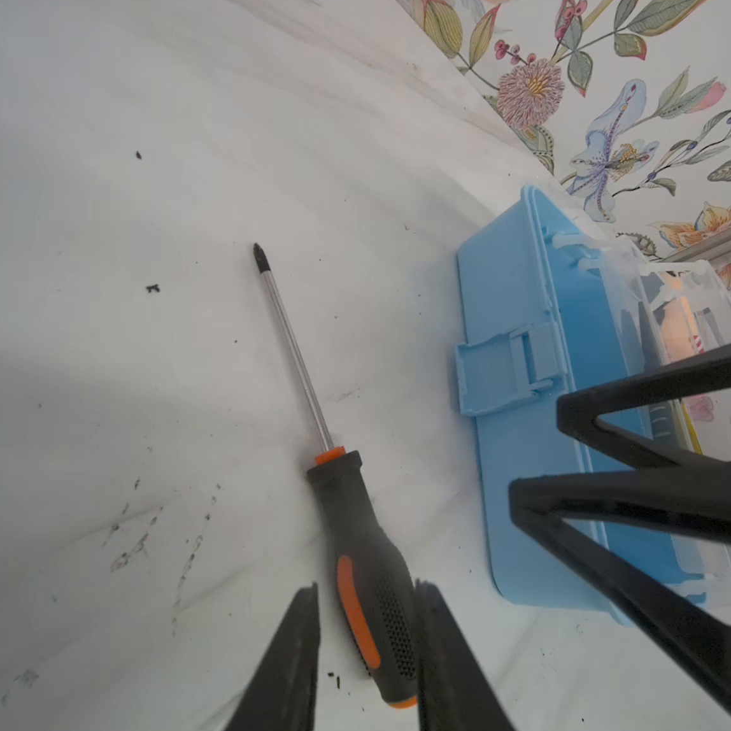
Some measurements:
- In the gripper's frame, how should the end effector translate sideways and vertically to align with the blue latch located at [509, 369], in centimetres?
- In the tool frame, pointing the fingers straight at the blue latch located at [509, 369] calls for a shift of 9.1 centimetres to the right and 3.5 centimetres down.
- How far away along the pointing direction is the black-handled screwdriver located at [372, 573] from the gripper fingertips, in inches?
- Still 2.2 inches.
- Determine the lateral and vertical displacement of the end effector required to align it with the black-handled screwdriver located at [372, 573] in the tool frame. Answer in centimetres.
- You'd move 0.3 centimetres to the right and 5.6 centimetres down.
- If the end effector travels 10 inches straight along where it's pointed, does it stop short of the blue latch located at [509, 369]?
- no
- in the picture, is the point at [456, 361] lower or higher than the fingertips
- In the picture, the point at [456, 361] appears higher than the fingertips.
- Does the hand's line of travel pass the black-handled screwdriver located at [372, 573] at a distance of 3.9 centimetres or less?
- no
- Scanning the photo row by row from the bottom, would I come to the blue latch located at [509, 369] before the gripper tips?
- No.
